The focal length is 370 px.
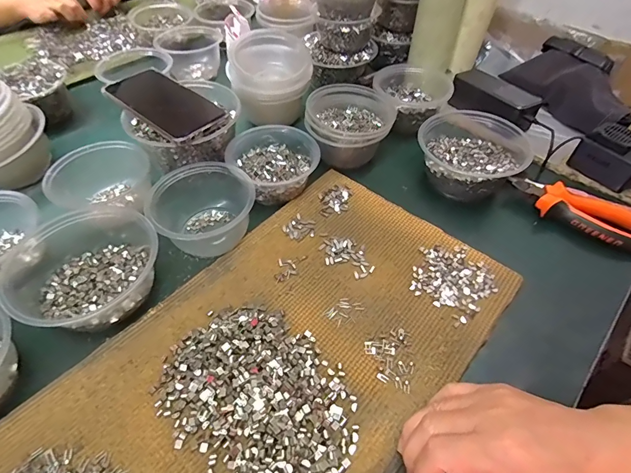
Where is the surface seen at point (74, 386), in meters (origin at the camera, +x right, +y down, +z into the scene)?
(-0.211, 0.131, 0.326)

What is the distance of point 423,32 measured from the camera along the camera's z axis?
0.577m

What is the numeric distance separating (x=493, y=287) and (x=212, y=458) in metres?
0.306

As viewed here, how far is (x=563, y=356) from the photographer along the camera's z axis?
35.3 centimetres

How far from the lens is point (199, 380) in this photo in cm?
32.4

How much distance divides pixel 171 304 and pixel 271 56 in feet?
1.323

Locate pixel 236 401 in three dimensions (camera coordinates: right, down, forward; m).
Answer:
(-0.066, 0.138, 0.311)

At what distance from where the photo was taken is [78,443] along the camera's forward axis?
0.977ft

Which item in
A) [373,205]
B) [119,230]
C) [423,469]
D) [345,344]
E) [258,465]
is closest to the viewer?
[423,469]

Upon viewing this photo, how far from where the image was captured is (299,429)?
30.0 centimetres

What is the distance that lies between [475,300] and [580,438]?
159mm

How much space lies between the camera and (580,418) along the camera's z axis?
243 millimetres

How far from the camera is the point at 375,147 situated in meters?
0.499

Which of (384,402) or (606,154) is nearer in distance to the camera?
(384,402)

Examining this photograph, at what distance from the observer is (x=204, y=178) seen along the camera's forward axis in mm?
493

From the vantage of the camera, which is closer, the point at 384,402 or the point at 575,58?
the point at 384,402

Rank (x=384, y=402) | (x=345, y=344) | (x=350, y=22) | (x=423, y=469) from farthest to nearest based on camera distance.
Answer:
(x=350, y=22) → (x=345, y=344) → (x=384, y=402) → (x=423, y=469)

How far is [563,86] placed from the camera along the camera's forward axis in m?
0.576

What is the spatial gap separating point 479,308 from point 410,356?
0.089 meters

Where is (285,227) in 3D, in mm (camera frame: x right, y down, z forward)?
(-36, -11, 443)

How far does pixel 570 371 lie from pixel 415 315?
0.144 m

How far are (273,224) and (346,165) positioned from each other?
14.3 centimetres

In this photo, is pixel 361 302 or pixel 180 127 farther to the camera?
pixel 180 127
